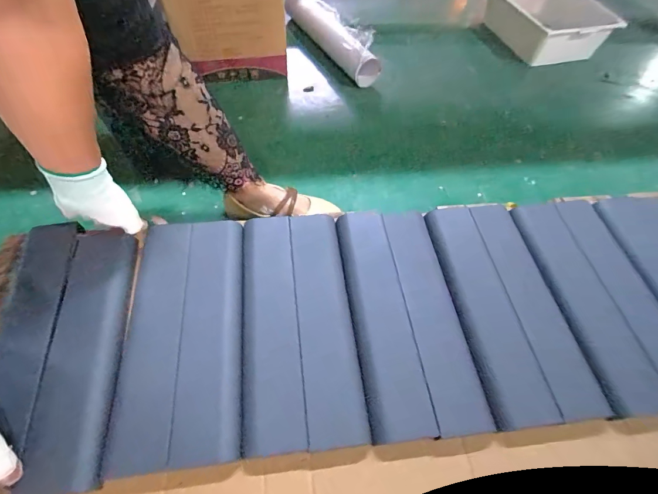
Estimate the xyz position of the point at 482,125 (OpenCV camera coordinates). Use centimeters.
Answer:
(50.1, -39.6, 114.3)

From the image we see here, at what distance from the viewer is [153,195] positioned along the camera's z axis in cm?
74.9

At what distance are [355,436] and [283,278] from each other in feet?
0.722

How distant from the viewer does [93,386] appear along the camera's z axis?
419mm

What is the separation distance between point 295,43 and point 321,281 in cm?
93.4

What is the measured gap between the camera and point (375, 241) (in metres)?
0.542

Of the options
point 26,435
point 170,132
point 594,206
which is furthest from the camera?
point 594,206

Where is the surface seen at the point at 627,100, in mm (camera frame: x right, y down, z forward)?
(975, -480, 1146)

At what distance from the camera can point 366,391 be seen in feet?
1.397

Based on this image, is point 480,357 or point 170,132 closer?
point 480,357

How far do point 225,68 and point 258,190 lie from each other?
53.6cm

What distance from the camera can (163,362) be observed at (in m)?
0.423

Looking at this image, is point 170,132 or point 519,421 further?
point 170,132

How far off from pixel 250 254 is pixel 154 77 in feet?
0.849

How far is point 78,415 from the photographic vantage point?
399 mm

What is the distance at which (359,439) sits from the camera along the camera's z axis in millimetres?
394

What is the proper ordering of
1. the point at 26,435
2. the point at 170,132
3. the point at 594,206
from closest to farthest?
the point at 26,435 → the point at 170,132 → the point at 594,206

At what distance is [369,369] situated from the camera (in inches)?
17.32

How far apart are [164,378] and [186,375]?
0.025m

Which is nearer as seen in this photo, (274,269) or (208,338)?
(208,338)

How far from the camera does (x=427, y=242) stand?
1.804ft

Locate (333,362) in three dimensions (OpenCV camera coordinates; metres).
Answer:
(0.006, 0.146, 0.443)

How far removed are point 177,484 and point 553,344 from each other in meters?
0.486
